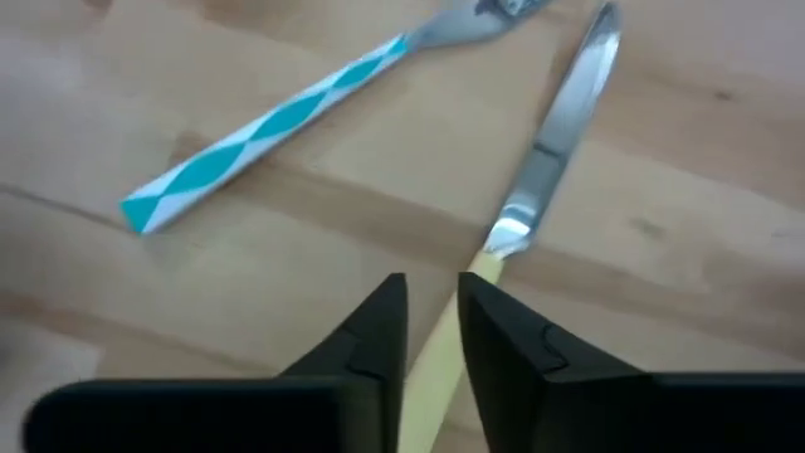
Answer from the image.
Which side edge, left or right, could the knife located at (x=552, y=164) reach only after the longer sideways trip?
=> Left
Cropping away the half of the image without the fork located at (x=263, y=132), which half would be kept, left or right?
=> Left
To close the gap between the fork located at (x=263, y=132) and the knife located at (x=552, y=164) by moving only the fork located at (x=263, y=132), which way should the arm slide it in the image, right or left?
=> Right
